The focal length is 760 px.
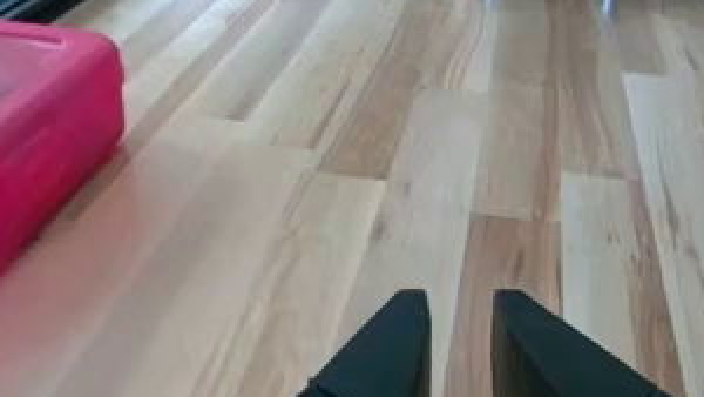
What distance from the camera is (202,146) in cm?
42.0

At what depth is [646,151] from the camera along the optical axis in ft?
1.377

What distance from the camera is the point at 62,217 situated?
36.3 cm

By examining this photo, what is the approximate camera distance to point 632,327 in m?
0.300

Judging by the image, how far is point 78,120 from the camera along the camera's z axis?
368 millimetres

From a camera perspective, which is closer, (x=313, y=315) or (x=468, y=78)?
(x=313, y=315)

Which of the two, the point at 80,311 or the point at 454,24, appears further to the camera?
the point at 454,24

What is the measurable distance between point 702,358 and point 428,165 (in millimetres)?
172

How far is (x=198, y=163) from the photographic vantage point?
0.405 m

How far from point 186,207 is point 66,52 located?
9.5cm

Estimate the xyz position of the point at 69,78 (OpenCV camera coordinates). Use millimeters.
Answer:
(-129, -55, 357)

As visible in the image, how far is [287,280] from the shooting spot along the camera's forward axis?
0.325 metres

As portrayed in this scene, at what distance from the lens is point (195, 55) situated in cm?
52.2

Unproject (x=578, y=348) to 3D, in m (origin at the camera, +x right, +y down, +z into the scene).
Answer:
(0.026, 0.017, 0.084)

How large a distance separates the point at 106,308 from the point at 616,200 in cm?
24.5

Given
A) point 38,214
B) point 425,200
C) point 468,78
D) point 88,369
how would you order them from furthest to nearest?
point 468,78 → point 425,200 → point 38,214 → point 88,369

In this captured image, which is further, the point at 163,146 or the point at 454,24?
the point at 454,24

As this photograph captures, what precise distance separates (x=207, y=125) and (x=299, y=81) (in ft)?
0.261

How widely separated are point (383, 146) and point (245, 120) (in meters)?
0.084

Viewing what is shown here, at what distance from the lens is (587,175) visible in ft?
1.303

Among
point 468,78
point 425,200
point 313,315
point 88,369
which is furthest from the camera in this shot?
point 468,78

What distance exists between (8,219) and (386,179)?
17.6 centimetres

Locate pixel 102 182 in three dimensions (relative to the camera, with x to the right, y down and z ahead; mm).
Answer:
(-124, -8, 389)
